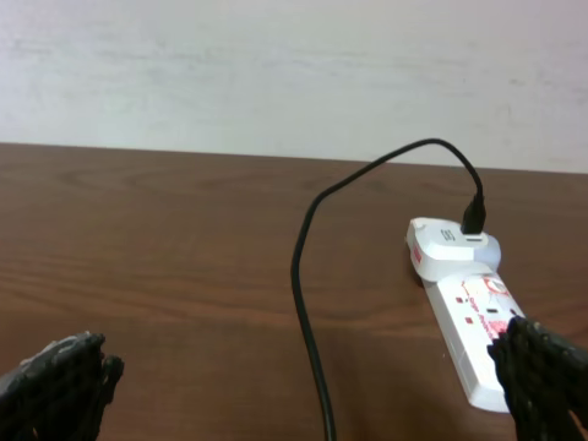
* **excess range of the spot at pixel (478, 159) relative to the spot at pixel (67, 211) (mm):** 152
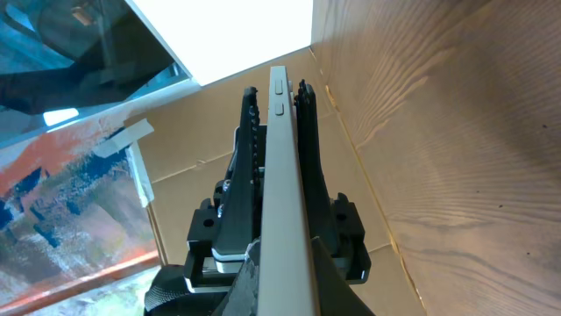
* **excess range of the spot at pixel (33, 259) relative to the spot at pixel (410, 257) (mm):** 161
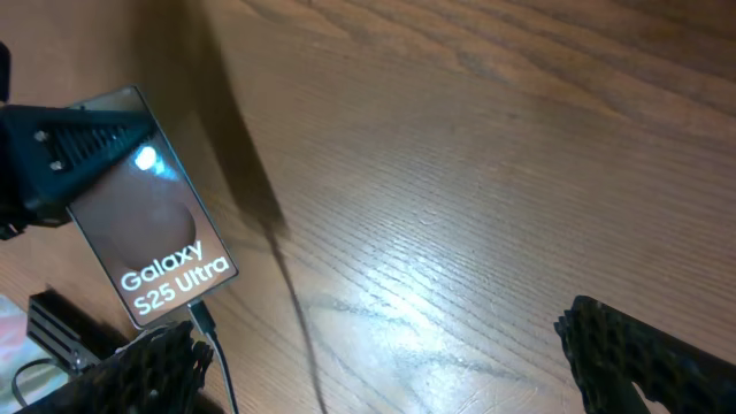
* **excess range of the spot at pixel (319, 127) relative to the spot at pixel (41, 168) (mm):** 69
